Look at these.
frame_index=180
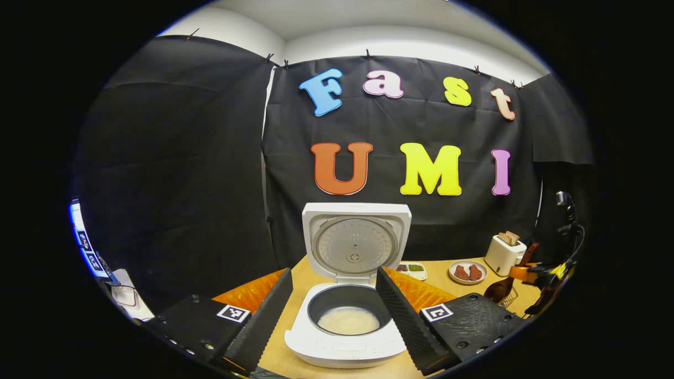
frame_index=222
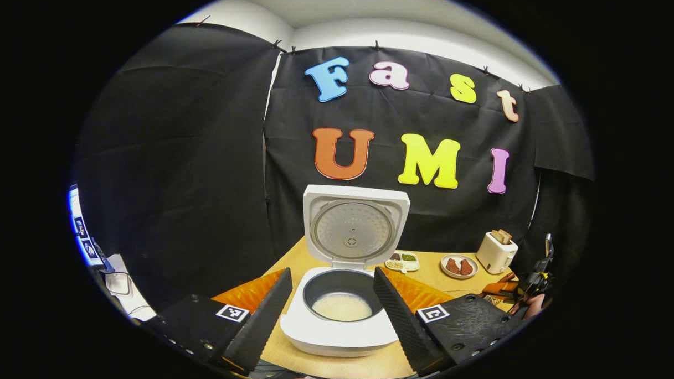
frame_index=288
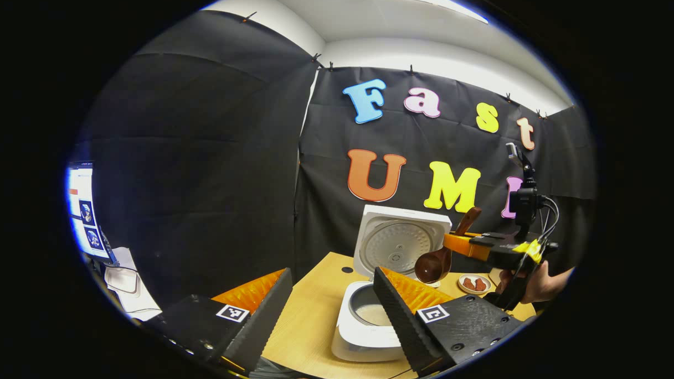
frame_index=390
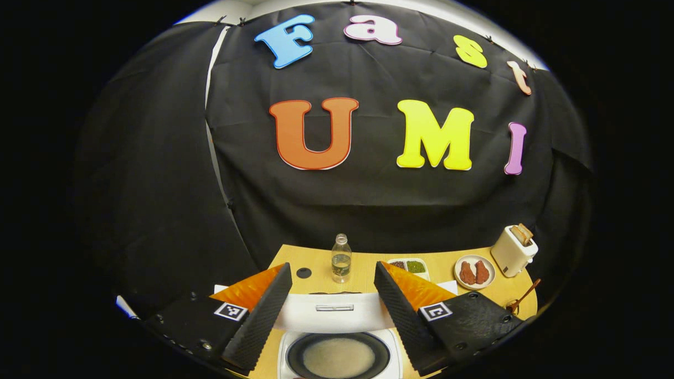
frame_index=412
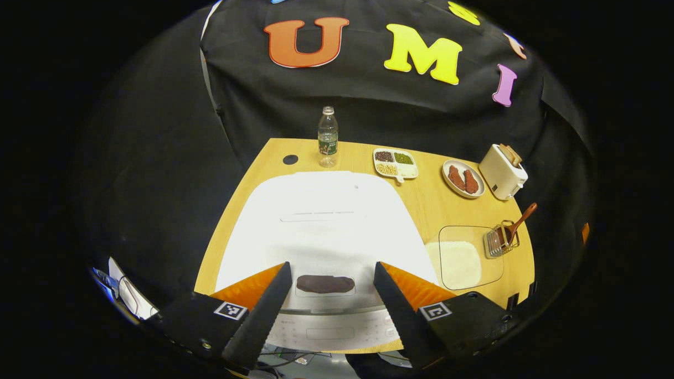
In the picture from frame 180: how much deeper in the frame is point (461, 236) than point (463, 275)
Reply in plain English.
By about 25.4 cm.

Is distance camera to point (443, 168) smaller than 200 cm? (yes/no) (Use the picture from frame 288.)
yes

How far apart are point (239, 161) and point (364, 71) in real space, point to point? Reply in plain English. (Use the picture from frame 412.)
I'd say 76.4 cm.

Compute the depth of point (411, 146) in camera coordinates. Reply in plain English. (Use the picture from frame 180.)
Estimated at 82.8 cm.

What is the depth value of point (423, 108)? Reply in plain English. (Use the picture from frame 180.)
That's 78.1 cm.

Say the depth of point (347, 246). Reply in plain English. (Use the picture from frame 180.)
About 37.9 cm from the camera.

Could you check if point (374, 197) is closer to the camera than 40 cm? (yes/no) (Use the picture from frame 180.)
no

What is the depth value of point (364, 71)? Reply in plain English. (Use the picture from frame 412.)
About 51.8 cm.

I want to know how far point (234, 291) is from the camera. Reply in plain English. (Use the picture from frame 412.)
Depth: 8.7 cm.

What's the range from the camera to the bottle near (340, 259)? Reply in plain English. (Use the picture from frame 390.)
Looks like 44.8 cm.

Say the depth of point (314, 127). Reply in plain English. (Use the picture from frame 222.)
About 88.9 cm.

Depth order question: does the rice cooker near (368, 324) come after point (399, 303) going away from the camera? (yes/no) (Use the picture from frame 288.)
yes

